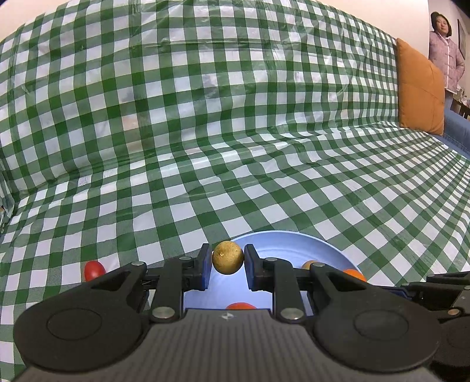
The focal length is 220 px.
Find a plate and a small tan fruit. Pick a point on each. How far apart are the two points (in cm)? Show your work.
Plate: at (297, 248), depth: about 25.4 cm
Small tan fruit: at (227, 255), depth: about 13.4 cm
Offset across the image: about 8.9 cm
Depth offset = 25.4 - 13.4 = 12.0 cm
Straight-line distance = sqrt(offset across the image^2 + depth offset^2) = sqrt(8.9^2 + 12.0^2) = 14.9 cm
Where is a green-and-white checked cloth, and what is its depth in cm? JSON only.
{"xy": [160, 129], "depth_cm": 43.6}
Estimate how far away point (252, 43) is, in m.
0.428
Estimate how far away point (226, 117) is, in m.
0.487
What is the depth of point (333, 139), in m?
0.513
